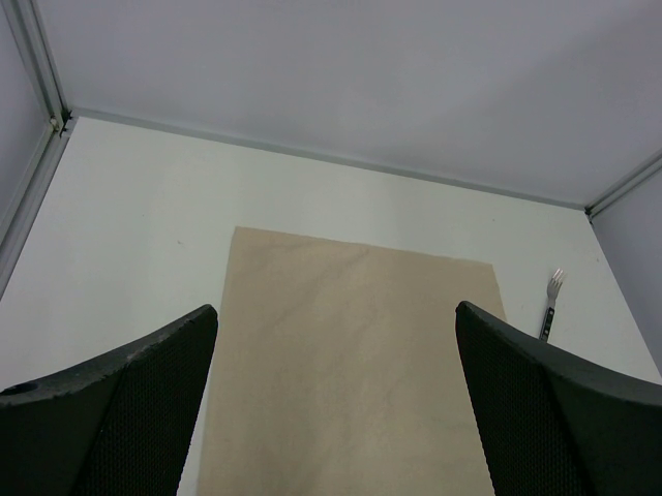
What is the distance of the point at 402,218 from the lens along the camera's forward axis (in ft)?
2.601

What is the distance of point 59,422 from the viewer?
0.064 m

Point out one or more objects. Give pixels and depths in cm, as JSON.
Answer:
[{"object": "fork", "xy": [551, 303], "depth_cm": 79.2}, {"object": "napkin", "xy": [352, 362], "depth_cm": 60.5}]

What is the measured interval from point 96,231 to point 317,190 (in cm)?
36.9

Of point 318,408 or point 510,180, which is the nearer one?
point 318,408

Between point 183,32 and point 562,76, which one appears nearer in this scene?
point 183,32

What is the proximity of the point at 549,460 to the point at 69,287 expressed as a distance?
2.002 feet

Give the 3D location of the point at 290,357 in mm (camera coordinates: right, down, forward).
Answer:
(-67, 150, 581)

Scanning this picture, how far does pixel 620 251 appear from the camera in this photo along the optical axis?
0.962m

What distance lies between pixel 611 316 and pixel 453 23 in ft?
2.163

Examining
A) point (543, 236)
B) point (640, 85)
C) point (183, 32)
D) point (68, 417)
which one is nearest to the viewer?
point (68, 417)

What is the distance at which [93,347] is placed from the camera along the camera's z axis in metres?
0.511

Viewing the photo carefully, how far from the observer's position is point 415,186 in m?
0.852

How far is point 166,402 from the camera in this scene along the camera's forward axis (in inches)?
4.06

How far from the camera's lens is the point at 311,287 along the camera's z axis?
25.60 inches

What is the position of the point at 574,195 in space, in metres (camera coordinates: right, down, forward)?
(0.586, -0.138, 0.994)

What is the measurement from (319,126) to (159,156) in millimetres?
293

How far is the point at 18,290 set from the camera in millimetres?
520
